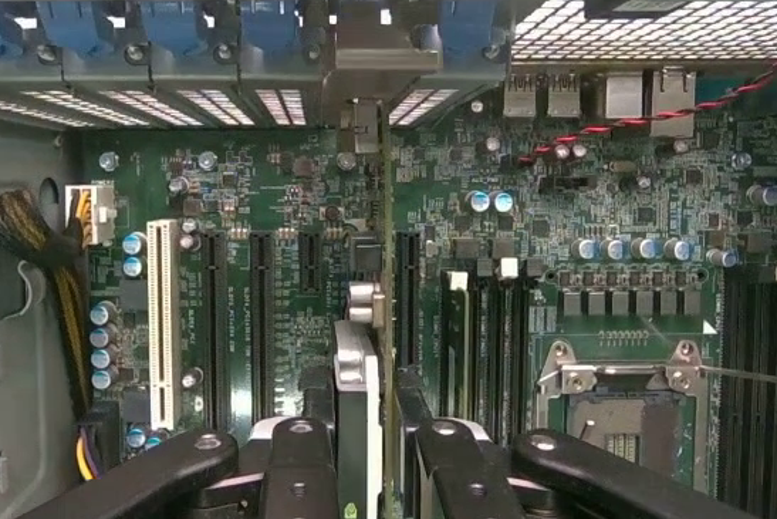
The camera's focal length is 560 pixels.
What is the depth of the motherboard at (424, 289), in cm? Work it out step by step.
Physical size ~ 27.4 cm
Edges: (90, 276), (724, 301)
Size in pixels = sqrt((724 - 90)**2 + (301 - 276)**2) = 634 px
Distance = focal length * physical size / size in pixels = 560 * 27.4 / 634 = 24.2 cm
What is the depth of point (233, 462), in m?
0.10
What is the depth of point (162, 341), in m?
0.23
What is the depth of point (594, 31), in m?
0.16
